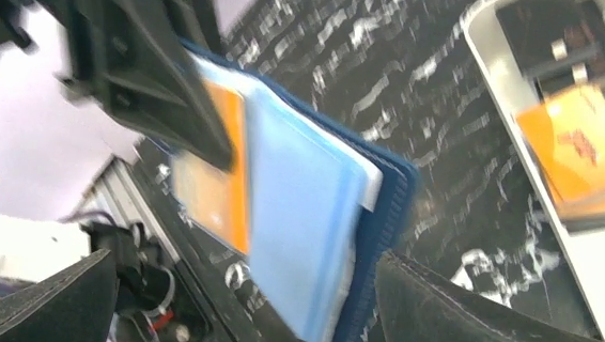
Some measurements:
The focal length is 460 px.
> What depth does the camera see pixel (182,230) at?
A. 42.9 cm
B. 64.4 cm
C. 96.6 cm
B. 64.4 cm
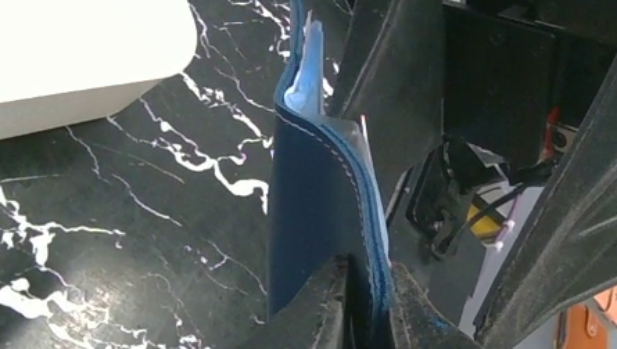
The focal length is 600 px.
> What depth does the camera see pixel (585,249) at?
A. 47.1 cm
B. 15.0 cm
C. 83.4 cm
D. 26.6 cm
B. 15.0 cm
